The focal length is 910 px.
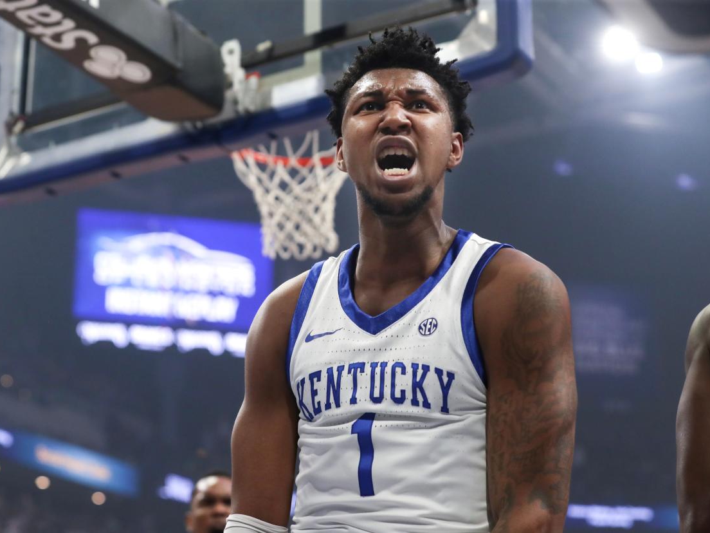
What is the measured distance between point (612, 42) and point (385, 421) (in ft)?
37.1

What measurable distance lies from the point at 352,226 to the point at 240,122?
985cm

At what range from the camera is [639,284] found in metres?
13.1

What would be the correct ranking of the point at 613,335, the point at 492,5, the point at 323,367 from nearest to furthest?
the point at 323,367 → the point at 492,5 → the point at 613,335

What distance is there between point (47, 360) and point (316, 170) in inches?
362

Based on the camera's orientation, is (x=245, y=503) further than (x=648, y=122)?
No

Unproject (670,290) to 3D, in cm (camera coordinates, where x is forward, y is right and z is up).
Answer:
(1313, 455, -35)

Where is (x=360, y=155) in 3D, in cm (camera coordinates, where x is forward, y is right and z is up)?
(201, 1, 24)

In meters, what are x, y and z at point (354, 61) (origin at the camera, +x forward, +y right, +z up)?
(2.21, 0.00, 0.49)

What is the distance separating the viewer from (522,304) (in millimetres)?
1794

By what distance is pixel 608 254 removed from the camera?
13.4 meters

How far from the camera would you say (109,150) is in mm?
4361

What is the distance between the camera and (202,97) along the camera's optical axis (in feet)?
13.1

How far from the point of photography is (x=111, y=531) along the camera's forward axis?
41.4 ft

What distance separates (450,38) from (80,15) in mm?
1454

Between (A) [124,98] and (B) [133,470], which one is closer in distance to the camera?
(A) [124,98]

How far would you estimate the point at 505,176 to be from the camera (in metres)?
13.8

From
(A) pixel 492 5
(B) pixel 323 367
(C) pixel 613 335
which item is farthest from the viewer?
(C) pixel 613 335

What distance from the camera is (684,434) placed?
1.83 m

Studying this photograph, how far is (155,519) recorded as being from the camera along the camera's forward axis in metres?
12.8

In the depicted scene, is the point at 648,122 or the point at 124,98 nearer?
the point at 124,98

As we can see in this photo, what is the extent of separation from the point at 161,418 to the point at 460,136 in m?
12.3

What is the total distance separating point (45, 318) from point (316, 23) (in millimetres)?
10741
